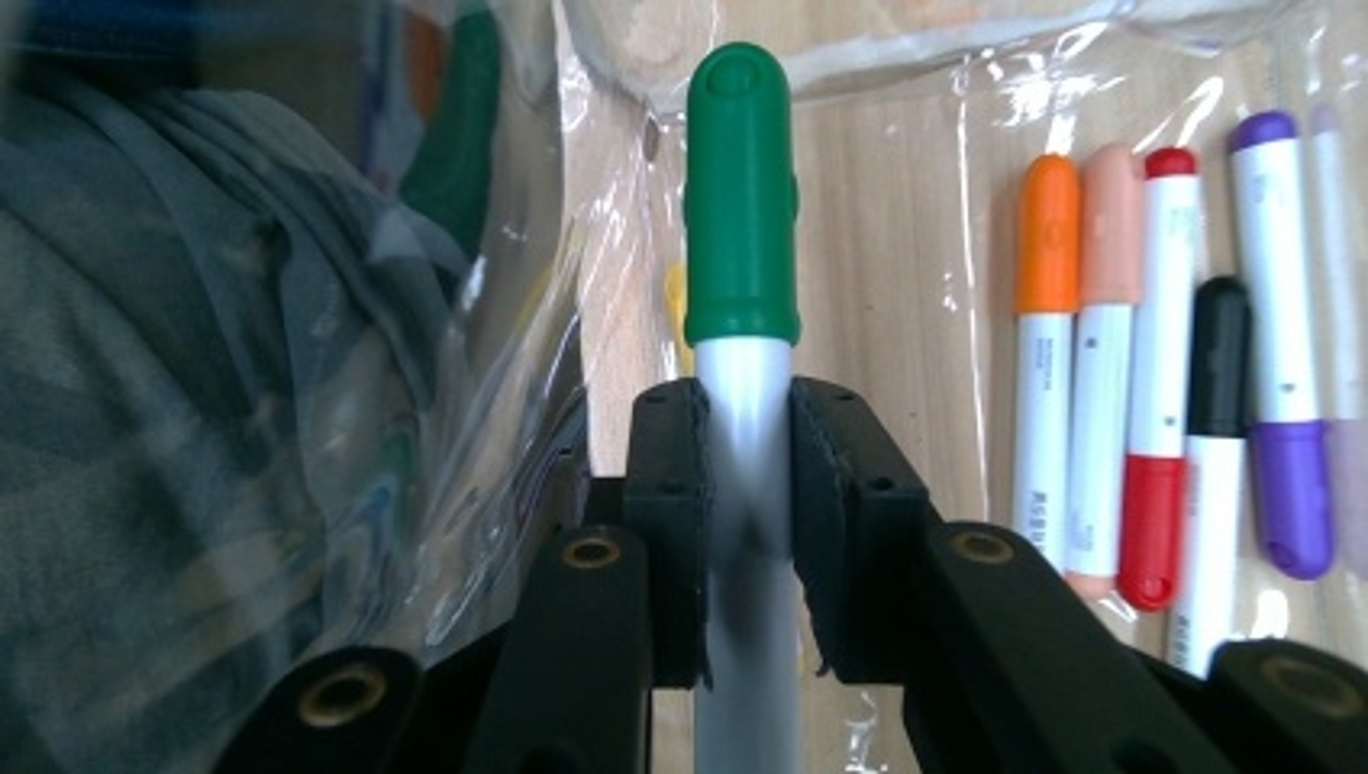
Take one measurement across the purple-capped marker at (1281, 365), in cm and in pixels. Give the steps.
Actual size: about 13.5 cm
Endpoints: (1260, 115), (1299, 578)
Apparent size = sqrt((1299 - 1260)^2 + (578 - 115)^2) = 465 px
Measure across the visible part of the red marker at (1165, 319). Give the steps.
Actual size: about 13.5 cm
Endpoints: (1146, 611), (1177, 150)
Apparent size = sqrt((1177 - 1146)^2 + (611 - 150)^2) = 462 px
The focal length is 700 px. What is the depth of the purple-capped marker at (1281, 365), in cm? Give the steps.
Distance from the camera = focal length * actual size / apparent size = 700 * 13.5 / 465 = 20.3 cm
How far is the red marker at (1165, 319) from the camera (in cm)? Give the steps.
Distance from the camera = focal length * actual size / apparent size = 700 * 13.5 / 462 = 20.5 cm
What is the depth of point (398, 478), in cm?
26.0
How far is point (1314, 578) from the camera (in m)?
0.21
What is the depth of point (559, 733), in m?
0.05
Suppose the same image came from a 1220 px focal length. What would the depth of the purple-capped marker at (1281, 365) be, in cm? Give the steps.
Distance from the camera = focal length * actual size / apparent size = 1220 * 13.5 / 465 = 35.4 cm
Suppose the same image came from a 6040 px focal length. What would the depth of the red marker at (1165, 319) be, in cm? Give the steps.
Distance from the camera = focal length * actual size / apparent size = 6040 * 13.5 / 462 = 176.5 cm
